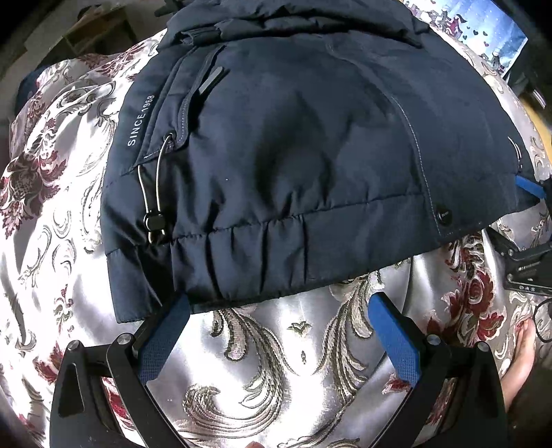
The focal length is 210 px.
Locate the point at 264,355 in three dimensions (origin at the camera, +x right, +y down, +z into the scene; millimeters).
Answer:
(-7, 72, 109)

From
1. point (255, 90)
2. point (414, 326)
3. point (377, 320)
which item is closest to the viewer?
point (414, 326)

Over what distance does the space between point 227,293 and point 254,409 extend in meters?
0.08

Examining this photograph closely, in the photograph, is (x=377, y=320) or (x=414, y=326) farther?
(x=377, y=320)

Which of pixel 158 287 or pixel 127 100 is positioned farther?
pixel 127 100

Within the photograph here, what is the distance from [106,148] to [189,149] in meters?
0.15

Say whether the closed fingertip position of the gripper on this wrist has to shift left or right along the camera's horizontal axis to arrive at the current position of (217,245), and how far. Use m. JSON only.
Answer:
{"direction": "left", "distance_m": 0.030}

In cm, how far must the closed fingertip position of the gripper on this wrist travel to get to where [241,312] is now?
2.7

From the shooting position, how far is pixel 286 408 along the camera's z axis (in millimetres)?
97

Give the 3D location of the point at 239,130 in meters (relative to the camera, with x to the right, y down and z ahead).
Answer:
(-0.021, -0.059, 0.110)

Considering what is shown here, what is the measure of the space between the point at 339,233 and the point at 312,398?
0.10 metres

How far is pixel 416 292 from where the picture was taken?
114 millimetres

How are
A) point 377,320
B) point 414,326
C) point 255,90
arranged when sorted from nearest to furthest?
point 414,326, point 377,320, point 255,90

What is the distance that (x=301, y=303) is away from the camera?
11.7cm

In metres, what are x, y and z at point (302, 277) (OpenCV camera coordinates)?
(0.014, 0.024, 0.109)

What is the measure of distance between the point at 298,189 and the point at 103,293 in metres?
0.15

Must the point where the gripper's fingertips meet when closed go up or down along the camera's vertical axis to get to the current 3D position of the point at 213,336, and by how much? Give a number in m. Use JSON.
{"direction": "down", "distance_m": 0.027}

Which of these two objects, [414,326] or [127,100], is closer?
[414,326]

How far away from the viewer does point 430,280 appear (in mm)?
115

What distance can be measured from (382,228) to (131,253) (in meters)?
0.15

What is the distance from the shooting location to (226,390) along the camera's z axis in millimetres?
100

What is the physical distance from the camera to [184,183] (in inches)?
4.33

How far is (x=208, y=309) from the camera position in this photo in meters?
0.11

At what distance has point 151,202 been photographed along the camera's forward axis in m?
0.11

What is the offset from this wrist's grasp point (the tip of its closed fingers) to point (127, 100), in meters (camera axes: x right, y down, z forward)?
(-0.141, -0.161, 0.003)

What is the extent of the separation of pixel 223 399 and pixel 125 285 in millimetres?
91

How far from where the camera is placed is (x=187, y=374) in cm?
10.3
